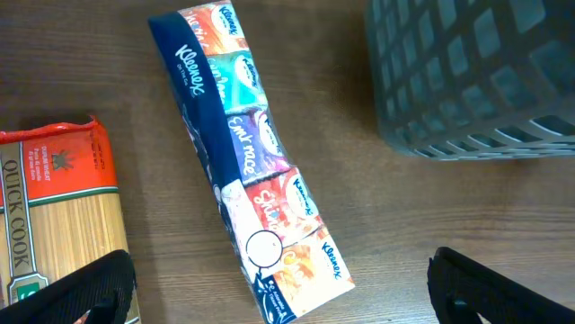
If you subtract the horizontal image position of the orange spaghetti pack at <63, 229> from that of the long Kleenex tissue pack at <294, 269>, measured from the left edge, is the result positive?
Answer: yes
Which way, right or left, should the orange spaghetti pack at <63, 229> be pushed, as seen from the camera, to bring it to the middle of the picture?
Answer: right
